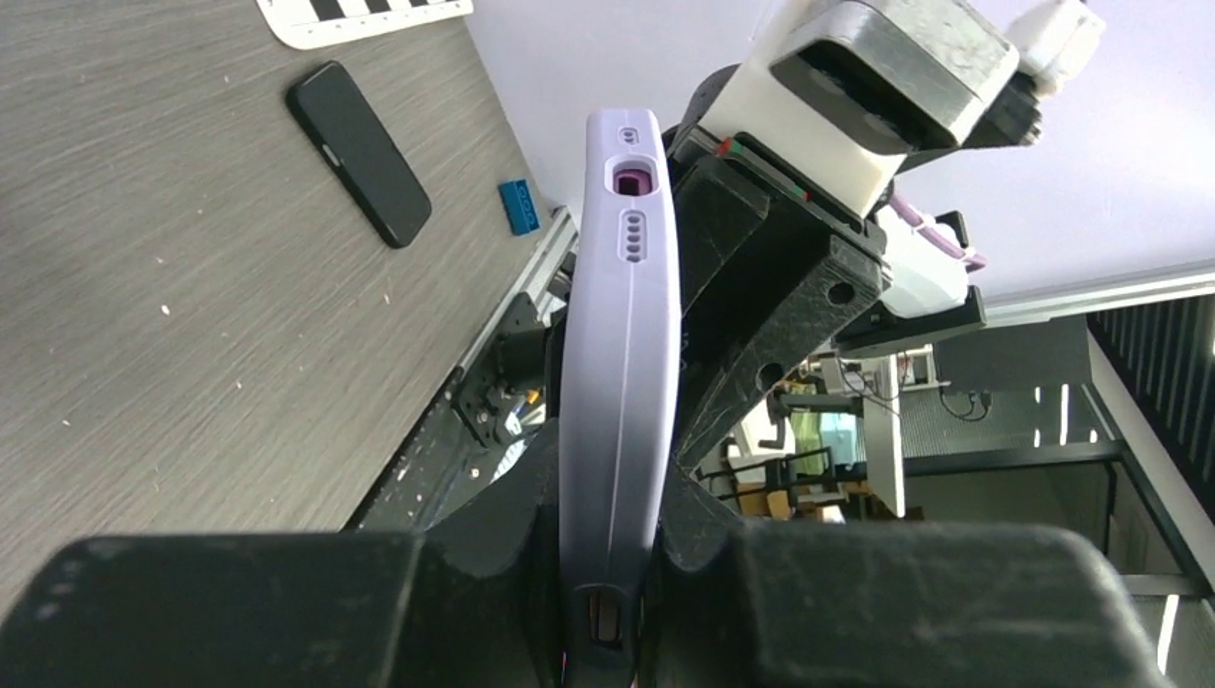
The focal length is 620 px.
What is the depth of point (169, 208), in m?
0.37
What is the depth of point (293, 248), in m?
0.45
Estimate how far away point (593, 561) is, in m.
0.08
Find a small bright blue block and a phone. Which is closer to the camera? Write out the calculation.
Small bright blue block: pixel (516, 197), depth ≈ 73.8 cm
Phone: pixel (327, 103), depth ≈ 49.0 cm
Comparison: 49.0 < 73.8
Answer: phone
